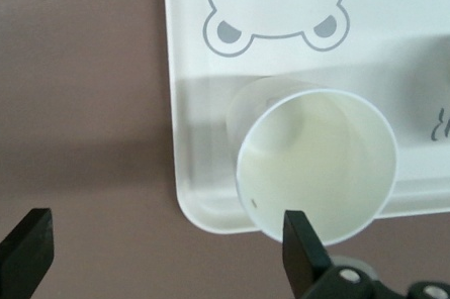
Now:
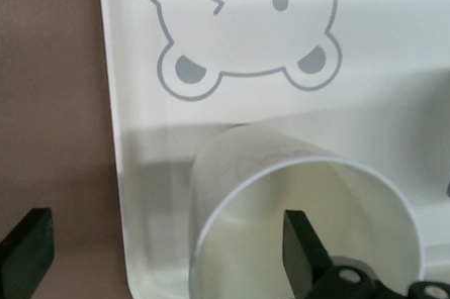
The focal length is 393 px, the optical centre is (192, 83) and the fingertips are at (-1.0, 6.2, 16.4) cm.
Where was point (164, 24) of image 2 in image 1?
out of view
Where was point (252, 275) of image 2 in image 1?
[273, 190]
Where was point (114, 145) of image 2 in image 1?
[170, 90]
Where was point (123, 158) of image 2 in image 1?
[176, 100]
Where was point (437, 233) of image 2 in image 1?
[421, 170]
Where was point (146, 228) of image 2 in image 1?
[191, 156]
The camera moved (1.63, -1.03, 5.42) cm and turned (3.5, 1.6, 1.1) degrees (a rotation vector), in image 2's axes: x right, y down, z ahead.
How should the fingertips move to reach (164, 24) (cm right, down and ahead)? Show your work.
Same point in image 1: out of view, so can't triangulate
Depth by eye ~ 18.7 cm
Right of the camera = (x - centre x) * depth / focal length = (164 - 192) * 18.7 / 393 = -1.3 cm
Down from the camera = (y - centre y) * depth / focal length = (24 - 83) * 18.7 / 393 = -2.8 cm
Offset = (right, down, depth) - fingertips = (-1.3, -2.8, 18.7) - (-1.0, 6.2, 16.4) = (-0.3, -9.0, 2.3) cm
Between the fingers? no
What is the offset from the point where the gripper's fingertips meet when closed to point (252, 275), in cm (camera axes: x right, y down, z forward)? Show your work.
Same point in image 1: (273, 190)
Lens distortion: small
With the camera's turn undone = (273, 190) rotated by (-3.5, -1.6, -1.1) degrees = (265, 214)
Disparity in y = 214 - 275 = -61 px
Pixels from centre = 214 - 83 = 131 px
Depth = (focal length * move down - pixels from centre * move ahead) / disparity = (393 * (-1.03) - 131 * 5.42) / (-61) = (-404.79 - 710.02) / (-61) = -1114.81 / (-61) = 18.3 cm
Right of the camera = (x - centre x) * depth / focal length = (252 - 192) * 18.3 / 393 = 2.8 cm
Down from the camera = (y - centre y) * depth / focal length = (275 - 83) * 18.3 / 393 = 8.9 cm
Offset = (right, down, depth) - fingertips = (2.8, 8.9, 18.3) - (-1.0, 6.2, 16.4) = (3.8, 2.7, 1.9) cm
Between the fingers? no
